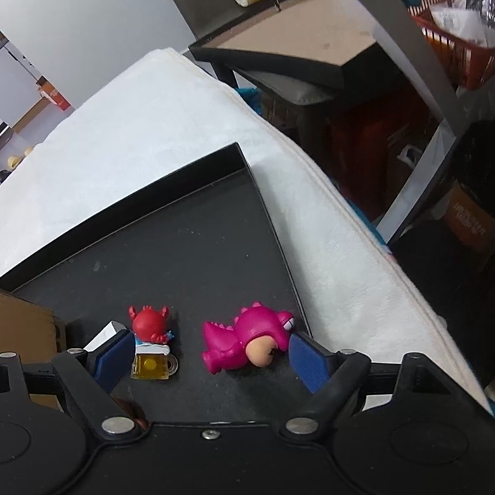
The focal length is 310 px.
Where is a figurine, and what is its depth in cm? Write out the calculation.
Location: (261, 331)
Endpoints: (244, 307), (251, 362)
Size in the image = √((251 − 244)² + (362 − 307)²) = 55 px
Physical size ≈ 3.6 cm
Distance = focal length × physical size ÷ size in the image = 310 × 3.6 ÷ 55 = 20.3 cm
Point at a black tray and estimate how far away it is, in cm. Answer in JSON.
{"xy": [191, 243], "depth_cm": 27.3}
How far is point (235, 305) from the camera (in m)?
0.23
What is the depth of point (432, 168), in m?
0.40
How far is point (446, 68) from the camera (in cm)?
22.8
